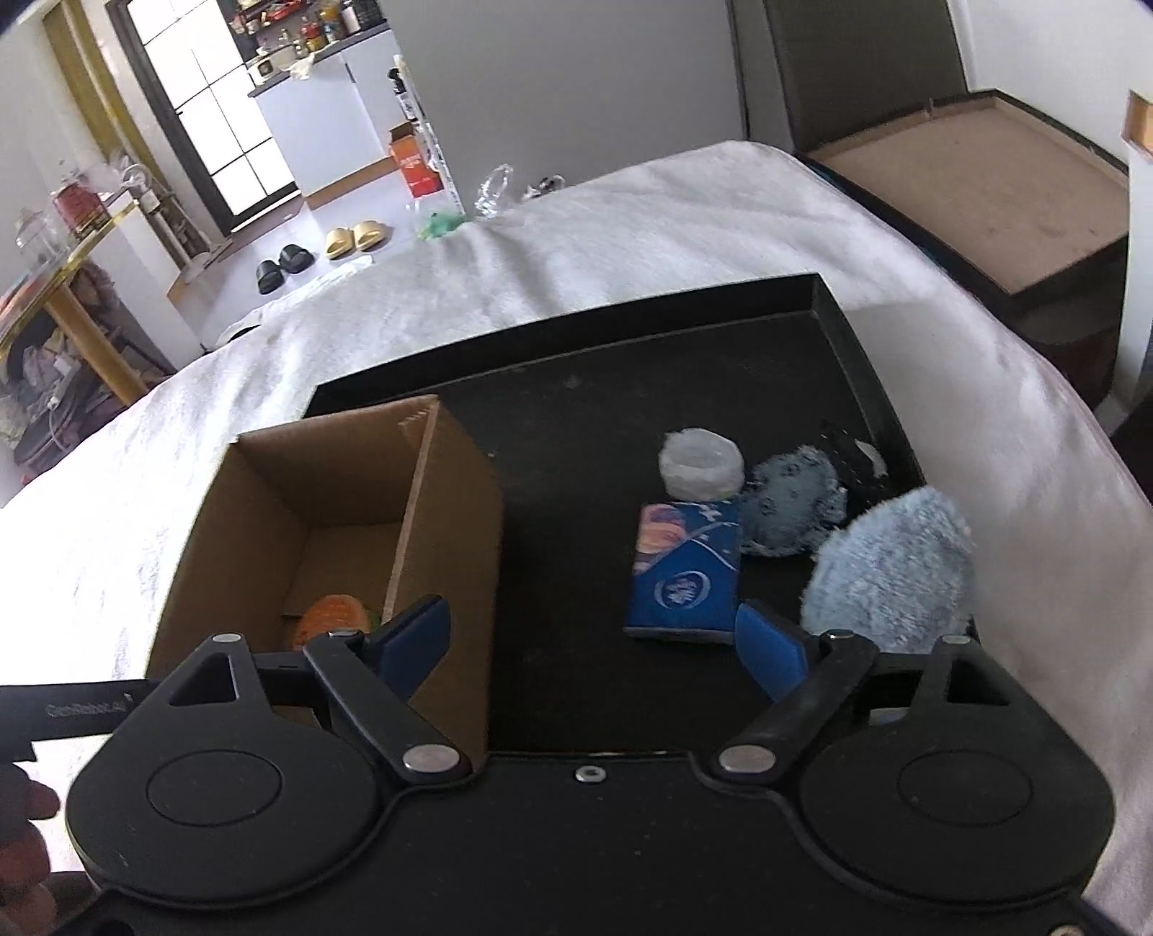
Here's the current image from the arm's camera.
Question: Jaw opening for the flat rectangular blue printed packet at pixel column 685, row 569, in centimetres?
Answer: Just about 5.1 cm.

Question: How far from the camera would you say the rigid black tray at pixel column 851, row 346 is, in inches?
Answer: Around 11.9 in.

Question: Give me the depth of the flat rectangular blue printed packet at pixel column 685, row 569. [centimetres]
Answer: Roughly 24.6 cm from the viewpoint.

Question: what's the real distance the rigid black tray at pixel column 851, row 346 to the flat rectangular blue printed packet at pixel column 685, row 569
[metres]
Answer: I'd say 0.181 m.

